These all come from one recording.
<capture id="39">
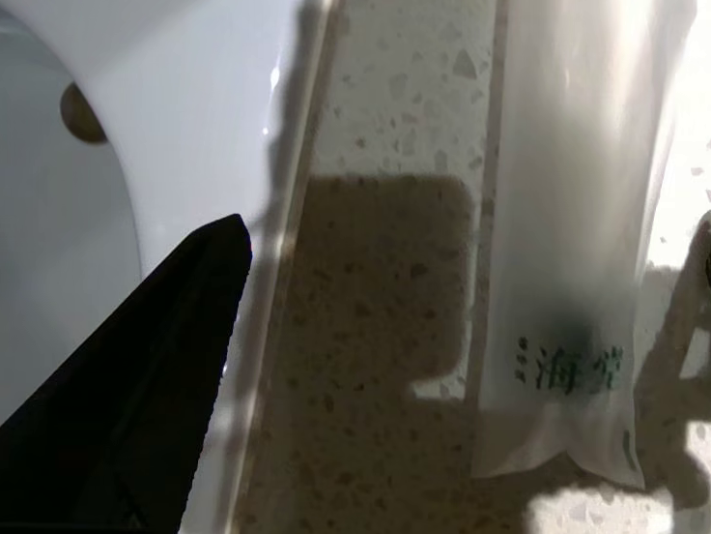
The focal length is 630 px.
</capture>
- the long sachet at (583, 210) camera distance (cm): 11.8
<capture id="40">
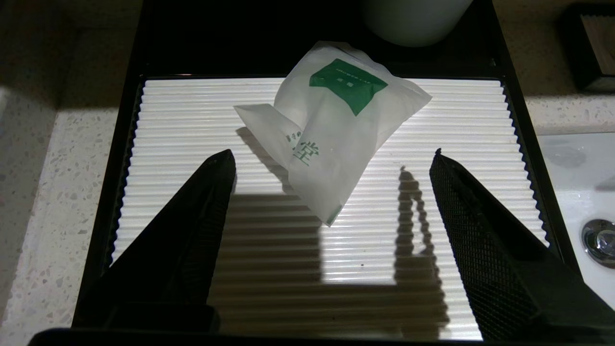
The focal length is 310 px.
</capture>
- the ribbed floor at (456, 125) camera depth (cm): 17.1
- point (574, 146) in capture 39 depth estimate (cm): 11.6
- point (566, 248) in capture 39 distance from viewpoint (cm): 12.0
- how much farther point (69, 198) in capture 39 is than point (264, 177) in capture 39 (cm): 49.9
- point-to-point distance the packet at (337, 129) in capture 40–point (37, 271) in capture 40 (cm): 20.6
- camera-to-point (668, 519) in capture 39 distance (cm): 13.8
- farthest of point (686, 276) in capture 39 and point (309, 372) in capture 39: point (309, 372) in capture 39
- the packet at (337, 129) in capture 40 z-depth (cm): 12.9
